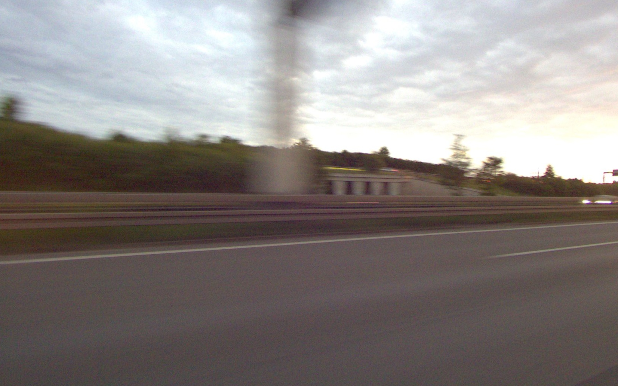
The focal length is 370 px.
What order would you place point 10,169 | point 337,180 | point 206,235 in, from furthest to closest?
point 337,180, point 10,169, point 206,235

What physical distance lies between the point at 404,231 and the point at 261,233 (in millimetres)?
5184

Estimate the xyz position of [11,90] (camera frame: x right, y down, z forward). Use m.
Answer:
(-29.74, -9.84, 38.33)

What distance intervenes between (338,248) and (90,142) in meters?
33.8

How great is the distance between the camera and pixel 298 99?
12371 mm

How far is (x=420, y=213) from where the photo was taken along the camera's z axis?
13.3 metres

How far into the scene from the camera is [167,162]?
37.8m

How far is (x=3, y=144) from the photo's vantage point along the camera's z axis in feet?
104

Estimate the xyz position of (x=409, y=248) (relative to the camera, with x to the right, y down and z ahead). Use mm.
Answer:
(2530, 1339, 9147)

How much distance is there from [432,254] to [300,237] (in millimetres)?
3848

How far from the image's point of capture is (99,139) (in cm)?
3853

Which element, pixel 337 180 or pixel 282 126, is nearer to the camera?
pixel 282 126

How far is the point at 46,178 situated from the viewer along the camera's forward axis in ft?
115

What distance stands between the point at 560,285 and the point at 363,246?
178 inches

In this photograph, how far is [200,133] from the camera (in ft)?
165

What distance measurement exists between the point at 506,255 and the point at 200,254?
22.8 ft

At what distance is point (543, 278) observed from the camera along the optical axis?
624cm

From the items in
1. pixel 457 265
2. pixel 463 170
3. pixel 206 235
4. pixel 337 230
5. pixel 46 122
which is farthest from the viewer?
pixel 463 170

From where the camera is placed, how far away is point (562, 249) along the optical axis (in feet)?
30.8

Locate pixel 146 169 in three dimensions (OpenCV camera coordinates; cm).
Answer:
(-1506, -212, 3506)

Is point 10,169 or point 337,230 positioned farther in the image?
point 10,169

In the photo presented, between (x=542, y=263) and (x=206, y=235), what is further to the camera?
(x=206, y=235)

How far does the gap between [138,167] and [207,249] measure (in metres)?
30.3
